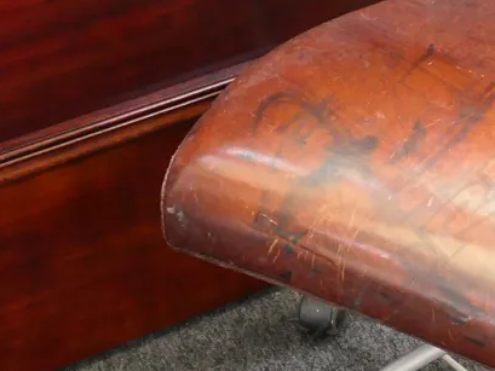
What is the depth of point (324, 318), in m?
1.99
